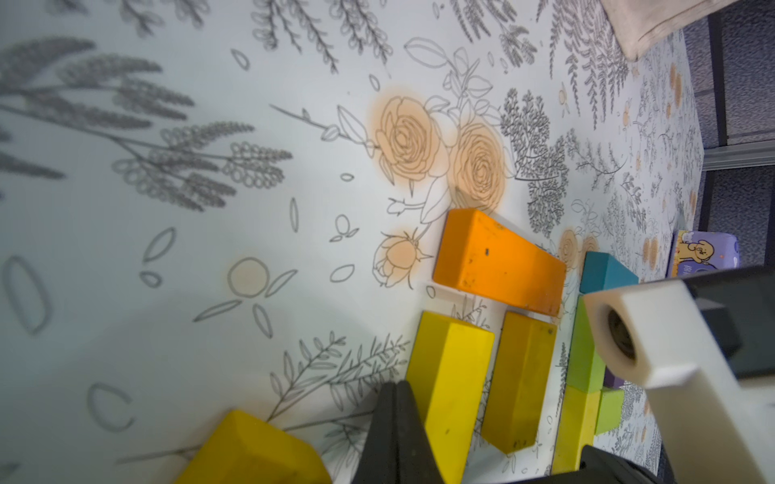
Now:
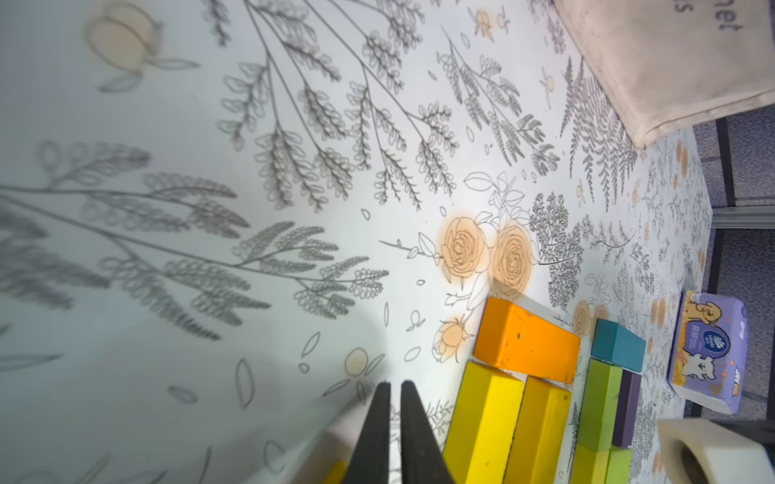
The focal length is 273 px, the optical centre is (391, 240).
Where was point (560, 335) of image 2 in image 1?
[541, 258]
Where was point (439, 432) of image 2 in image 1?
[391, 374]
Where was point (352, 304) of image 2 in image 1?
[232, 193]
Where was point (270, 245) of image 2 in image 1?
[45, 72]
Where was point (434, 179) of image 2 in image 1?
[356, 33]
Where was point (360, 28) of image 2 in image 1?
out of view
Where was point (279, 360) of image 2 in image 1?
[97, 264]
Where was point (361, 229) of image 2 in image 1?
[235, 82]
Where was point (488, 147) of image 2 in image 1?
[437, 8]
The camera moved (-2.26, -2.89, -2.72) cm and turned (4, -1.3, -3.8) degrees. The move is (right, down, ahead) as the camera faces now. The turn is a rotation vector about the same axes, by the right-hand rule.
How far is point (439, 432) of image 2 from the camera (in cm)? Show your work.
In image 1: (391, 374)
Lens distortion: small, but non-square pixels can throw off triangulation
Depth ≈ 12.4 cm
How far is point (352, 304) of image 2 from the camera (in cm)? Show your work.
In image 1: (232, 193)
Lens distortion: small
With the camera's turn undone = (232, 193) rotated by (-4, 1.3, 3.8) degrees = (245, 203)
Parallax in x = 245 − 352 = -107 px
Pixels from centre = 245 − 391 = -146 px
Depth = (focal length × move right − pixels from centre × move ahead) / parallax = (273 × (-2.26) − (-146) × (-2.72)) / (-107) = (-616.98 − 397.12) / (-107) = -1014.1 / (-107) = 9.5 cm
